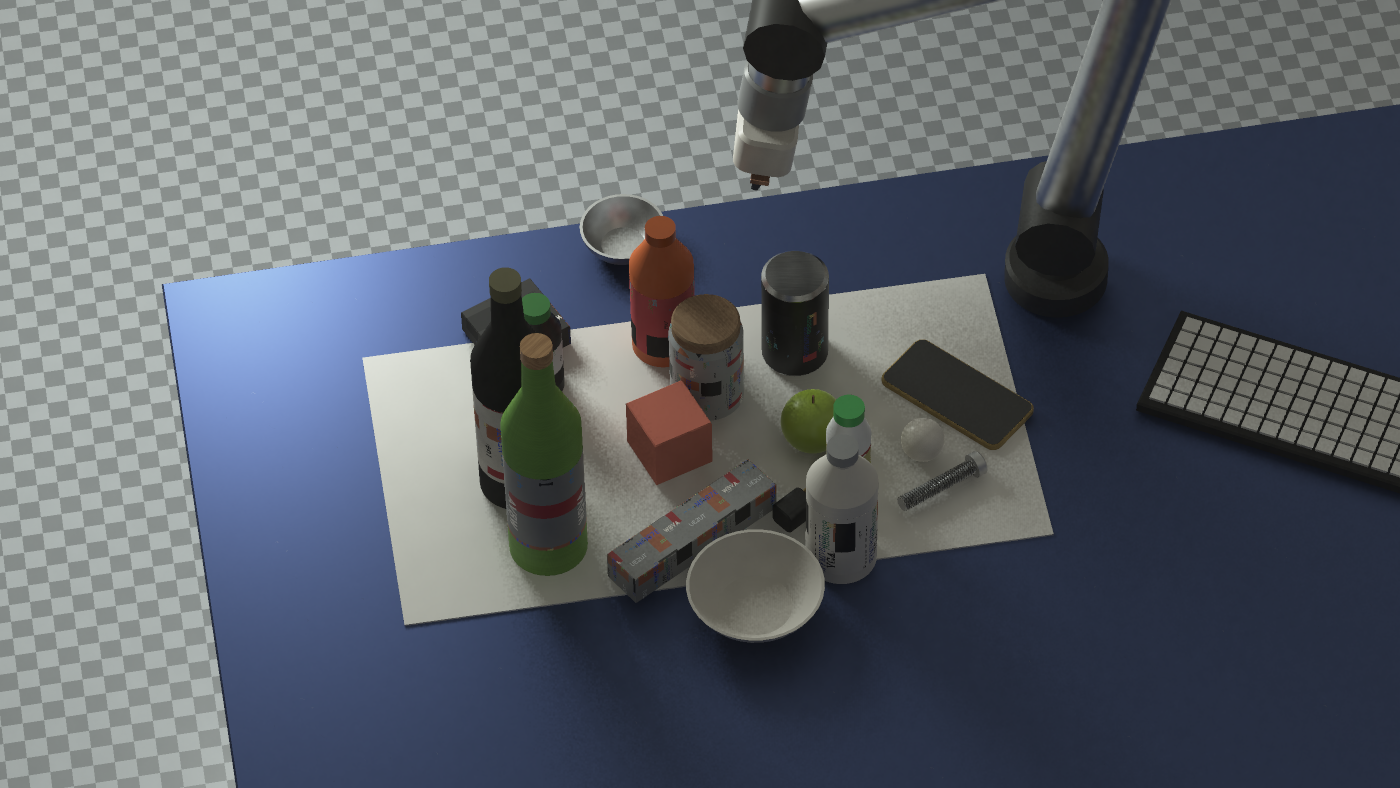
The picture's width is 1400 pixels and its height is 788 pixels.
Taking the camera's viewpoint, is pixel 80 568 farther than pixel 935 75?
No

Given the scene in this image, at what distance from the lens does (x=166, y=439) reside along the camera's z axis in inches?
228.41

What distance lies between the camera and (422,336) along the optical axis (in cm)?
499.4

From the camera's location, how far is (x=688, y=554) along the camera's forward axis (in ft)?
15.71

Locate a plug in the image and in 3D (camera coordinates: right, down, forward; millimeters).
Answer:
(790, 510), at (87, 112, 4813)

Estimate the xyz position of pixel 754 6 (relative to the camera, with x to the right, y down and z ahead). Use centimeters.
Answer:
(5.2, -37.2, 479.8)

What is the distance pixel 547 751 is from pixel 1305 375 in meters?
0.86

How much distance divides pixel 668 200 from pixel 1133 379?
119.3 centimetres

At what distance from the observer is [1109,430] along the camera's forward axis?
16.096ft

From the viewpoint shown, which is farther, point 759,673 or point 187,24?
point 187,24

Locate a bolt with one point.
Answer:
(944, 481)

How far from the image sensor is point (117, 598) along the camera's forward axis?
5.66 metres

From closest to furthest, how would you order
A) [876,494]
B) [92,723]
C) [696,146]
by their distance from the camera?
[876,494]
[92,723]
[696,146]

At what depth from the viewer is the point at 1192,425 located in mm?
4900

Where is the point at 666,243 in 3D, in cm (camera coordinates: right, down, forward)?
(-3.2, -14.6, 484.3)

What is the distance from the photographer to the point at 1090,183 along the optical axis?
15.967 feet

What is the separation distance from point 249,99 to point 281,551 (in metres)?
1.41

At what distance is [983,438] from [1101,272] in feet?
0.75

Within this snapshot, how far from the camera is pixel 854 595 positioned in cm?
478.4
